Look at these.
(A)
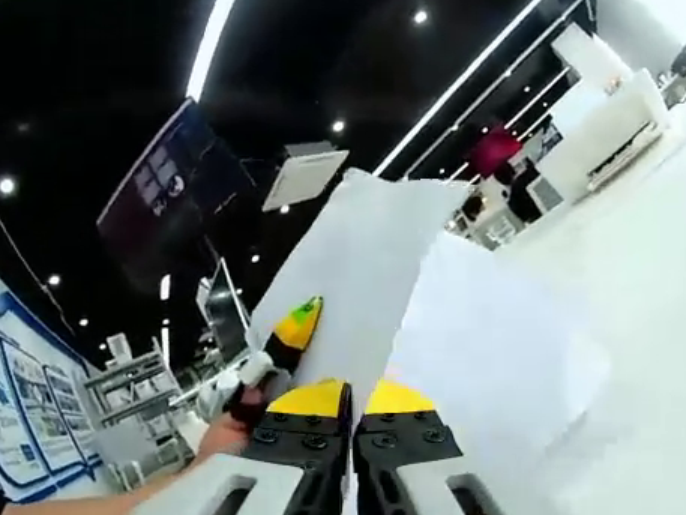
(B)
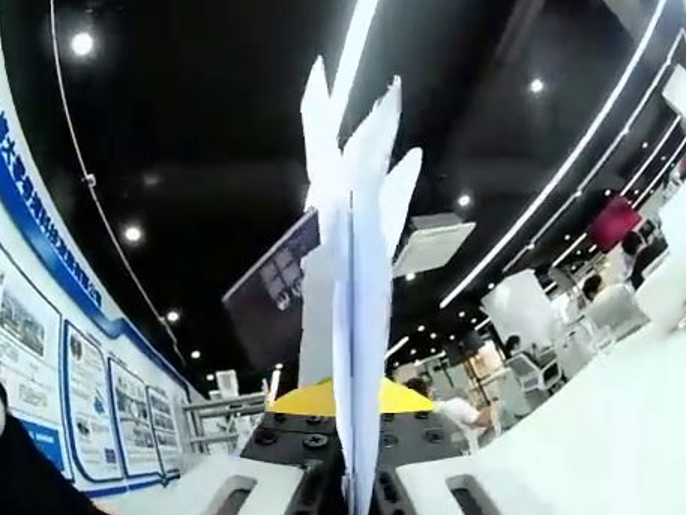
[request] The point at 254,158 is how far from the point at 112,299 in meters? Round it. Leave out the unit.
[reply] 2.0
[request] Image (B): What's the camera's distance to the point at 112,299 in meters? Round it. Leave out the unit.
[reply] 2.5
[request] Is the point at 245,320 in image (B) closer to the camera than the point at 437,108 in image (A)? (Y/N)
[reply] Y
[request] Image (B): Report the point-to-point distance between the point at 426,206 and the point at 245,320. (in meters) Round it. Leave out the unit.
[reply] 2.8
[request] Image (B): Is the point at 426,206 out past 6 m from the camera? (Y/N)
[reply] N
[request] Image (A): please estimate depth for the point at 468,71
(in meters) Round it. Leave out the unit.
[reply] 3.4
